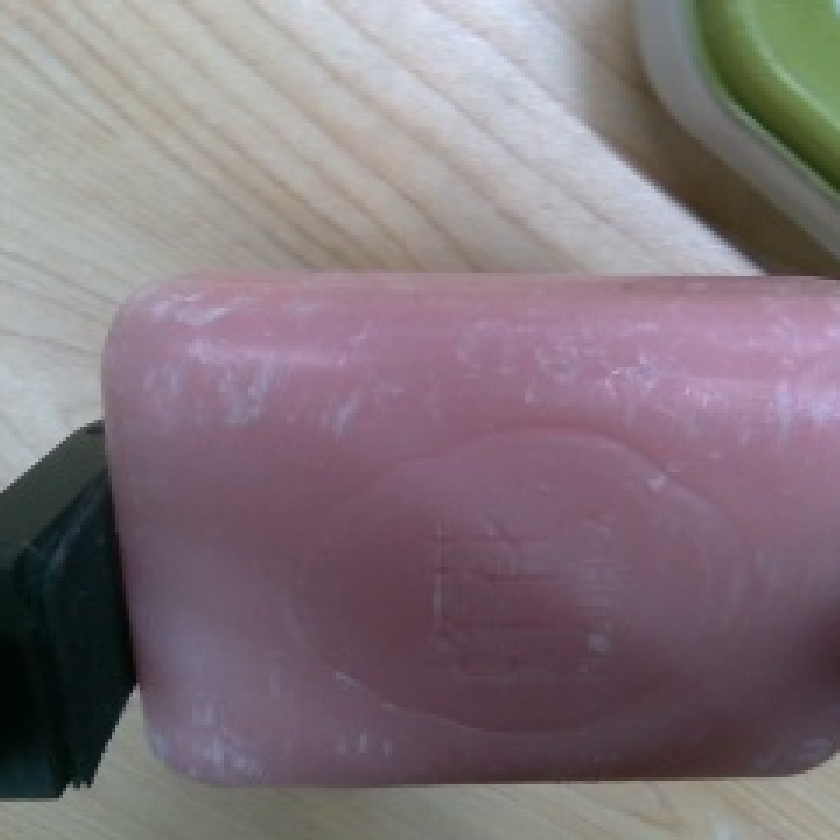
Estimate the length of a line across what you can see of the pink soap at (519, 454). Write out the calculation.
True size ≈ 4.7 cm
Opposite edges: (519, 278), (519, 778)
Apparent size = 778 − 278 = 500 px
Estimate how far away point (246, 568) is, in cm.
6.5
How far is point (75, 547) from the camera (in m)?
0.064
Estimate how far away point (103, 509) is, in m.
0.069
